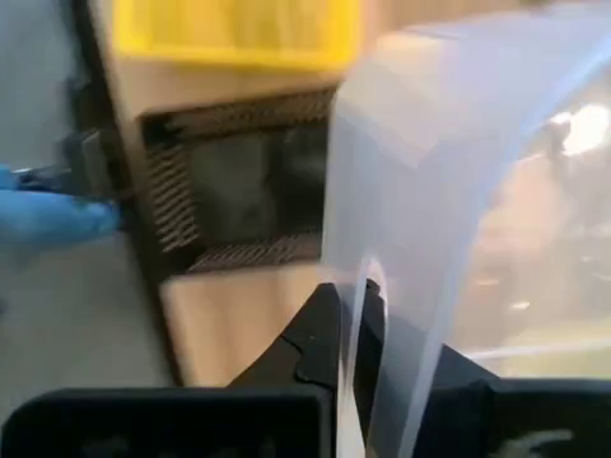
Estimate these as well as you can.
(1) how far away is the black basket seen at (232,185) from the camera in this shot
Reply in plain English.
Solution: About 12.7 in.
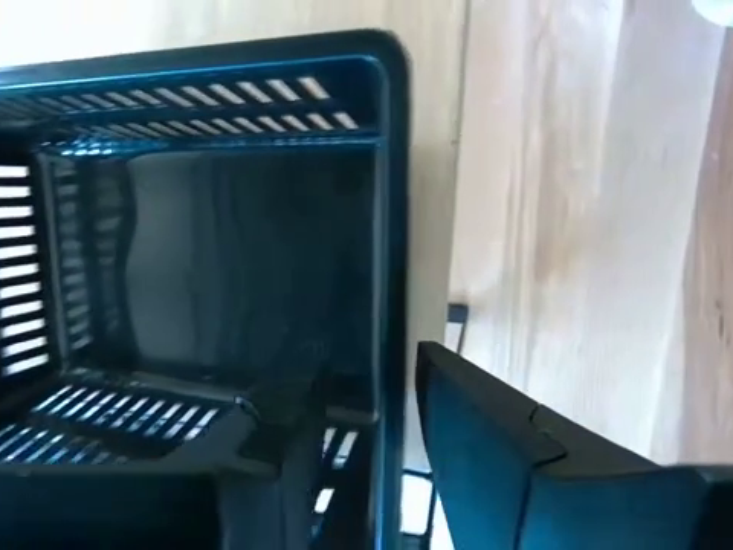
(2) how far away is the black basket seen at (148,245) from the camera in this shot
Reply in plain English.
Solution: About 6.8 in.
